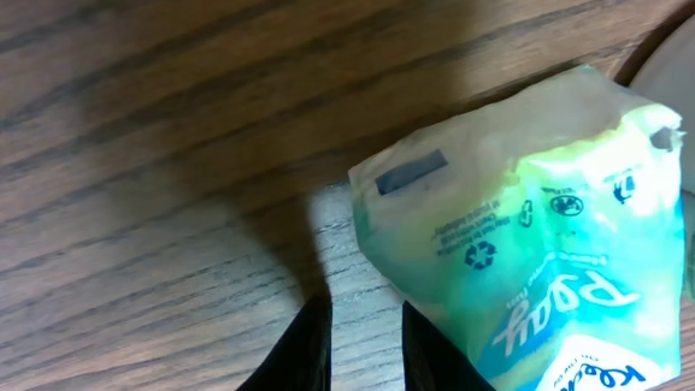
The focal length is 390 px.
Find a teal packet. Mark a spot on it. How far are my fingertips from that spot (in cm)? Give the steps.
Where the fingertips would meet: at (376, 315), depth ≈ 9.5 cm
Teal packet: at (518, 217), depth ≈ 6.4 cm
Ahead = object depth - fingertip depth = 6.4 - 9.5 = -3.1 cm
Right of the fingertips ≈ 2.4 cm
Down from the fingertips ≈ -2.7 cm
Distance = sqrt(ahead^2 + right^2 + down^2) = sqrt((-3.1)^2 + 2.4^2 + (-2.7)^2) = 4.8 cm
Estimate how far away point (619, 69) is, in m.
0.08
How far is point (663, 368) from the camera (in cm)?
7.9
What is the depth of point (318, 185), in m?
0.08
